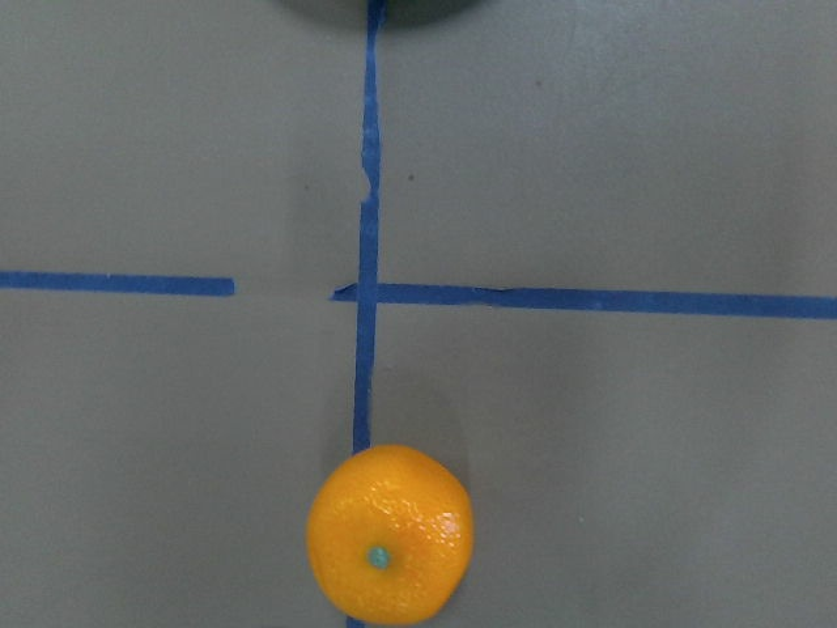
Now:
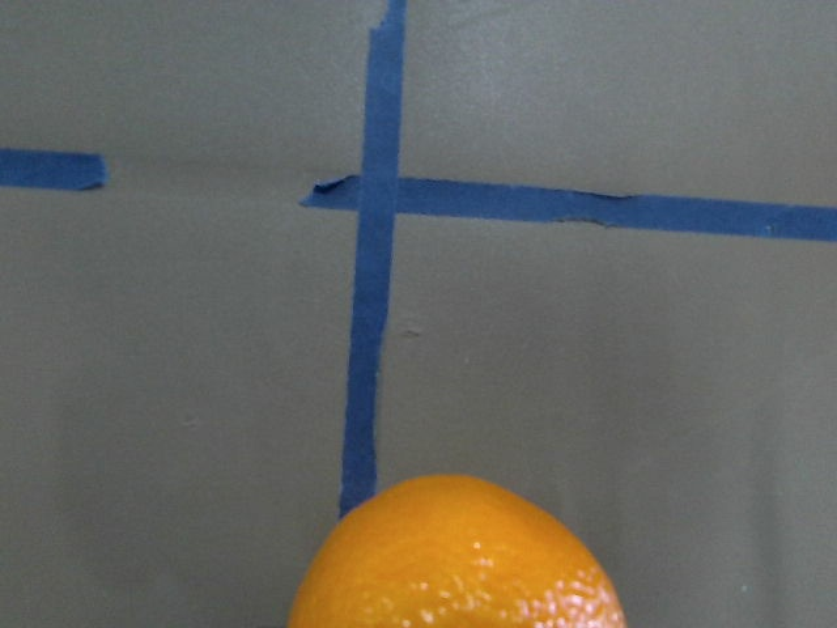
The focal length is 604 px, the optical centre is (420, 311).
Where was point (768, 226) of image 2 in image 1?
[596, 304]
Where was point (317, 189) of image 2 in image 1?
[336, 291]
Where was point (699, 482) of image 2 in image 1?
[552, 455]
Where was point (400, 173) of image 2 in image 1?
[379, 281]
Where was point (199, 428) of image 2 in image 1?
[282, 416]
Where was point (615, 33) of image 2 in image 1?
[499, 193]
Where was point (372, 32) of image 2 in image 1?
[362, 204]
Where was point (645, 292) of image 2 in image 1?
[518, 345]
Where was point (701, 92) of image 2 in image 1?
[553, 224]
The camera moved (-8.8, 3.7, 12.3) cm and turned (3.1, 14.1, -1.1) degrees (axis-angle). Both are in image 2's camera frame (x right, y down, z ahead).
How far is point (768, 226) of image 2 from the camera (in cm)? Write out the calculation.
In image 1: (596, 304)
Lens distortion: small
Without the rotation = (596, 304) rotated by (-3.1, -14.1, 1.1) degrees = (442, 338)
Parallax in x = 442 − 768 = -326 px
Pixels from centre = 442 − 420 = 22 px
Depth = (focal length × move right − pixels from centre × move ahead) / parallax = (604 × (-8.8) − 22 × 12.3) / (-326) = (-5315.2 − 270.6) / (-326) = -5585.8 / (-326) = 17.1 cm
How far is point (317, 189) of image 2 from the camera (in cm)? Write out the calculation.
In image 1: (336, 291)
Lens distortion: small
Without the rotation = (336, 291) rotated by (-3.1, -14.1, 1.1) degrees = (176, 320)
Parallax in x = 176 − 317 = -141 px
Pixels from centre = 176 − 420 = -244 px
Depth = (focal length × move right − pixels from centre × move ahead) / parallax = (604 × (-8.8) − (-244) × 12.3) / (-141) = (-5315.2 − (-3001.2)) / (-141) = -2314 / (-141) = 16.4 cm
